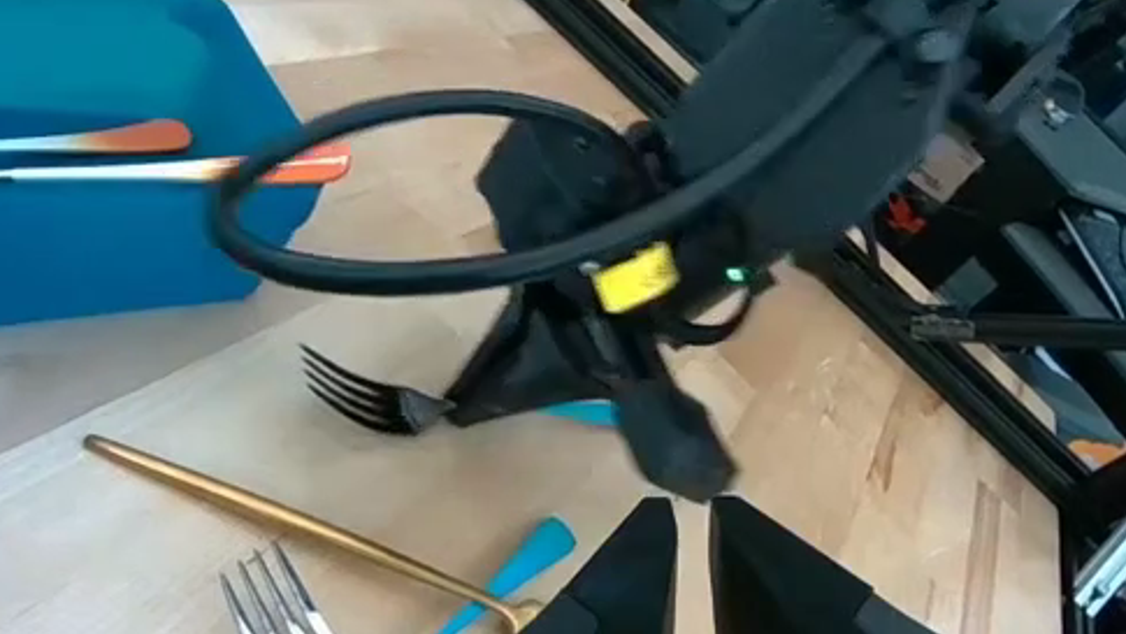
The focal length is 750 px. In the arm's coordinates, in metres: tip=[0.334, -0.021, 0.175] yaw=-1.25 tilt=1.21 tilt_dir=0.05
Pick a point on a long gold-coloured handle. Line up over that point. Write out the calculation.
Long gold-coloured handle: pixel (175, 477)
Spot straight below the gripper: below the picture
Gap right in the picture ≈ -0.072 m
Gap up in the picture ≈ 0.095 m
Picture right, in the arm's axes = (cos(yaw), sin(yaw)) = (cos(-1.25), sin(-1.25)) = (0.315, -0.949)
Picture up, in the arm's axes = (-sin(yaw), cos(yaw)) = (0.949, 0.315)
Move = gap right · picture right + gap up · picture up = -0.072 · (0.315, -0.949) + 0.095 · (0.949, 0.315) = (0.067, 0.098) m
New position = tip + move = (0.334, -0.021) + (0.067, 0.098) = (0.401, 0.077) m
Distance to move = √(0.067² + 0.098²) = 0.119 m
Lined up already (within 0.02 m)? 0.119 ≥ 0.02, so no
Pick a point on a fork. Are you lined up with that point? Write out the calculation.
Fork: pixel (282, 628)
Spot straight below the gripper: below the picture
Gap right in the picture ≈ -0.023 m
Gap up in the picture ≈ 0.056 m
Picture right, in the arm's axes = (cos(yaw), sin(yaw)) = (cos(-1.25), sin(-1.25)) = (0.315, -0.949)
Picture up, in the arm's axes = (-sin(yaw), cos(yaw)) = (0.949, 0.315)
Move = gap right · picture right + gap up · picture up = -0.023 · (0.315, -0.949) + 0.056 · (0.949, 0.315) = (0.046, 0.039) m
New position = tip + move = (0.334, -0.021) + (0.046, 0.039) = (0.380, 0.018) m
Distance to move = √(0.046² + 0.039²) = 0.060 m
Lined up (within 0.02 m)? 0.060 ≥ 0.02, so no
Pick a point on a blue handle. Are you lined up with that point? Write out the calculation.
Blue handle: pixel (546, 549)
Spot straight below the gripper: below the picture
Gap right in the picture ≈ 0.069 m
Gap up in the picture ≈ 0.115 m
Picture right, in the arm's axes = (cos(yaw), sin(yaw)) = (cos(-1.25), sin(-1.25)) = (0.315, -0.949)
Picture up, in the arm's axes = (-sin(yaw), cos(yaw)) = (0.949, 0.315)
Move = gap right · picture right + gap up · picture up = 0.069 · (0.315, -0.949) + 0.115 · (0.949, 0.315) = (0.131, -0.029) m
New position = tip + move = (0.334, -0.021) + (0.131, -0.029) = (0.465, -0.050) m
Distance to move = √(0.131² + (-0.029)²) = 0.134 m
Lined up (within 0.02 m)? 0.134 ≥ 0.02, so no
